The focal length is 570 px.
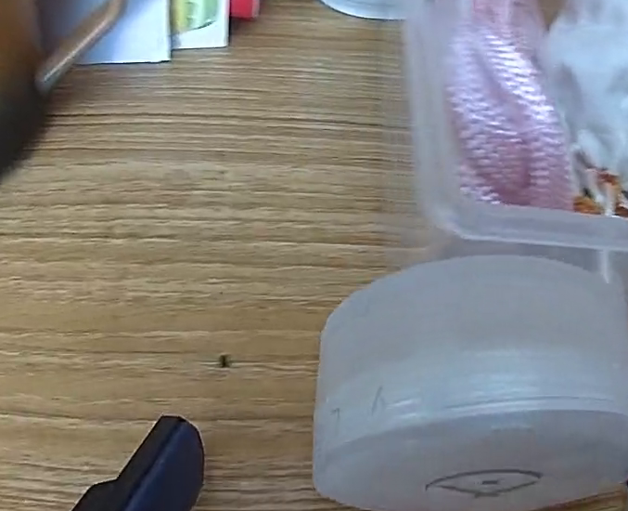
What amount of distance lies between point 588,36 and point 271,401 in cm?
13.4

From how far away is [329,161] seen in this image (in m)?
0.189

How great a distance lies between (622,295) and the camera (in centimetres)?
9.5

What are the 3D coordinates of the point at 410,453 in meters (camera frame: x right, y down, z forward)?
(0.013, 0.029, 0.079)

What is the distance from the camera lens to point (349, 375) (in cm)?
8.5

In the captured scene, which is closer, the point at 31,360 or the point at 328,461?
the point at 328,461

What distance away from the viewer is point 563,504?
12.3 centimetres

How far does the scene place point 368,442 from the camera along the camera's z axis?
0.255ft

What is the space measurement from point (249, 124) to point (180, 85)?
0.117ft

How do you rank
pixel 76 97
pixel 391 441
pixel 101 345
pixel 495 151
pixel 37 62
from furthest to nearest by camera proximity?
pixel 76 97 → pixel 37 62 → pixel 101 345 → pixel 495 151 → pixel 391 441

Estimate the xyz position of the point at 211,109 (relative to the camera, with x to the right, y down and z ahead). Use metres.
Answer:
(-0.038, -0.053, 0.202)

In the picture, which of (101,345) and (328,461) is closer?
(328,461)

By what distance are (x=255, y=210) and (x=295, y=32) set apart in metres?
0.105

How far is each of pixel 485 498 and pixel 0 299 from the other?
0.449 feet

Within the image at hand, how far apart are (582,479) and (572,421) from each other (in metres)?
0.025

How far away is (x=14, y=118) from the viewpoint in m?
0.164

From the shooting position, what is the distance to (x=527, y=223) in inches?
3.17

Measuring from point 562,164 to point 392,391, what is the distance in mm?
70

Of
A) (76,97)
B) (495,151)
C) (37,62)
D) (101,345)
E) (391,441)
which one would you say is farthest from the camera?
(76,97)

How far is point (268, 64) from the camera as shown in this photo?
22.1cm

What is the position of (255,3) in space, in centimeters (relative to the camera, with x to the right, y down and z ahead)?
(-2.7, -10.2, 21.7)

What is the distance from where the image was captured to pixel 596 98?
14.0 centimetres

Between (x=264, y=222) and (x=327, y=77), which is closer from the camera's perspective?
(x=264, y=222)
